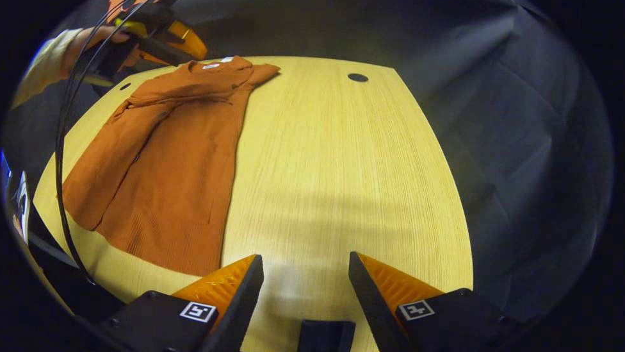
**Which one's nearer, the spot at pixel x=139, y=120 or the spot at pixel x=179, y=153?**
the spot at pixel x=179, y=153

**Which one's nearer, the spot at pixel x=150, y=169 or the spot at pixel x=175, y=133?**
the spot at pixel x=150, y=169

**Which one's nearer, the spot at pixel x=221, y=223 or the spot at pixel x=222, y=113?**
the spot at pixel x=221, y=223

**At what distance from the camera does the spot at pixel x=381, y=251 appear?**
8.4 inches

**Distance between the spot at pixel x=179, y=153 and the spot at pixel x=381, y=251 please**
12.6 inches

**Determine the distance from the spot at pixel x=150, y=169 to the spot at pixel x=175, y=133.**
3.7 inches

